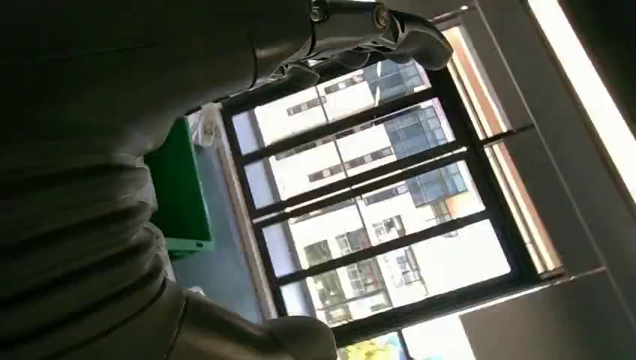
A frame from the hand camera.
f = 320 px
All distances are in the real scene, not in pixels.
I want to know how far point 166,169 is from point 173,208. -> 7.1 centimeters.
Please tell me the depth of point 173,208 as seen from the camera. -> 53.9 centimeters.
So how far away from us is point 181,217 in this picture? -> 53.6 centimeters.
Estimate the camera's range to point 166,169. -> 55.7 centimeters.
